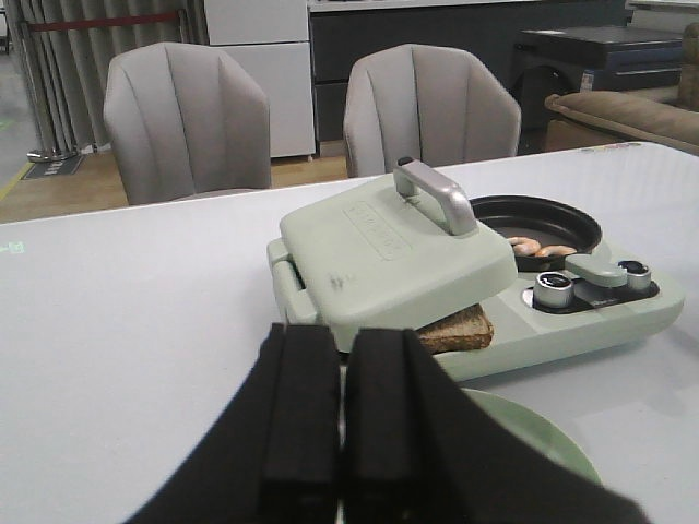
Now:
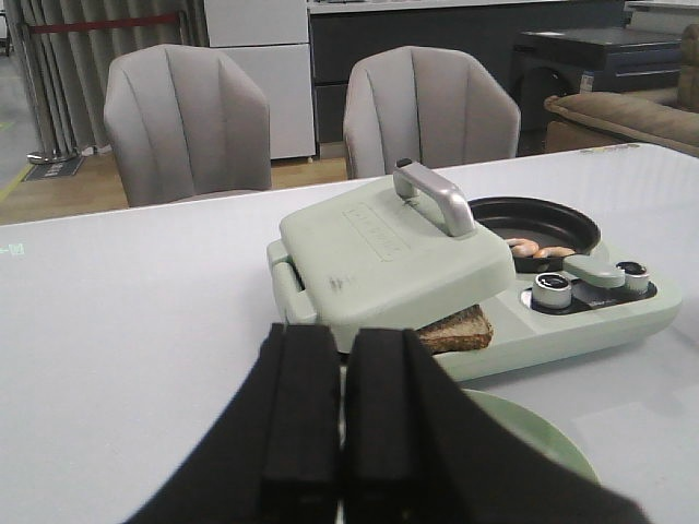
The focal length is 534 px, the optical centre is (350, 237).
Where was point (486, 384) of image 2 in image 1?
[487, 384]
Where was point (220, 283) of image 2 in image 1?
[220, 282]
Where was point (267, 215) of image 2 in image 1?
[267, 214]
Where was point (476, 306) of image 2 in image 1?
[477, 305]
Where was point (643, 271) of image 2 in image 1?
[645, 270]
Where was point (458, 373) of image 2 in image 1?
[458, 373]
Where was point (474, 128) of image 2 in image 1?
[475, 126]
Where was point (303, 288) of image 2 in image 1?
[303, 287]
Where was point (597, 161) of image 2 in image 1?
[598, 159]
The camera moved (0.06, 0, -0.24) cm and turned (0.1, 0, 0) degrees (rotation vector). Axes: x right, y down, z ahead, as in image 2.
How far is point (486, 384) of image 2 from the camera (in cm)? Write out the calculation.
Same point in image 1: (487, 384)
Lens distortion: small
Without the rotation = (487, 384) rotated by (-0.1, 0, 0) degrees = (487, 385)
Disparity in x = 487 - 486 = 1 px, too small to triangulate
Estimated depth: about 48.2 cm
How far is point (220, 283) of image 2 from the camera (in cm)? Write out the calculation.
Same point in image 1: (220, 282)
Lens distortion: small
Without the rotation = (220, 282) rotated by (-0.1, 0, 0) degrees = (220, 283)
Disparity in x = 220 - 220 = 0 px, too small to triangulate
Estimated depth: about 66.6 cm
